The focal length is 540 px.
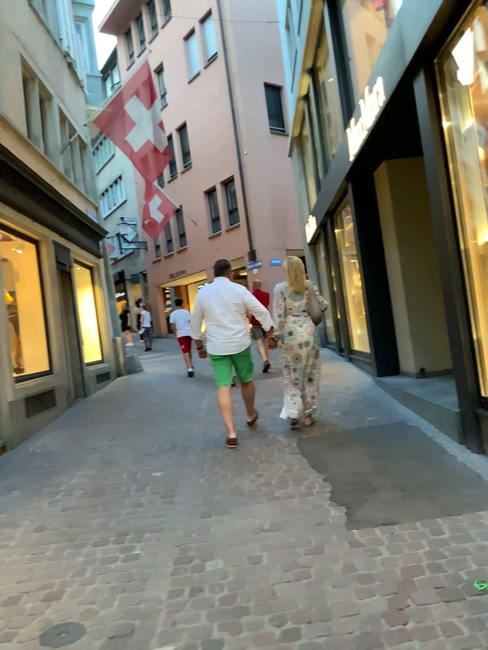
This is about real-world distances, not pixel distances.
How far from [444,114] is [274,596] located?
338 centimetres

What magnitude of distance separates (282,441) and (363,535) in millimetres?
2067

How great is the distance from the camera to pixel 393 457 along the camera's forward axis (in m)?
4.02

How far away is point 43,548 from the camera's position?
3.22 m

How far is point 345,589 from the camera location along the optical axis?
2.39 meters

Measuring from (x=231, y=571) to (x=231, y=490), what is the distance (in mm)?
1165

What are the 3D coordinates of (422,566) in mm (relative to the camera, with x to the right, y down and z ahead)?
(820, 1138, 2473)

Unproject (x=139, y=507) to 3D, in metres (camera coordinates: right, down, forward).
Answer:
(-0.71, 1.31, 3.73)

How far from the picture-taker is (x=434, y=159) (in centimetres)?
395

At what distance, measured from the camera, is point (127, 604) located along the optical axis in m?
2.54

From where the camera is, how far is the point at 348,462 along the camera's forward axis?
4.07m

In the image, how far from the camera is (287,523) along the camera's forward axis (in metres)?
3.16

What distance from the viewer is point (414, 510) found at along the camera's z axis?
3.07 meters

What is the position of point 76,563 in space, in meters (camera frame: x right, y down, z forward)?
(-0.92, 1.36, 2.98)

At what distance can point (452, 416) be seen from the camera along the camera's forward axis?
13.6 ft
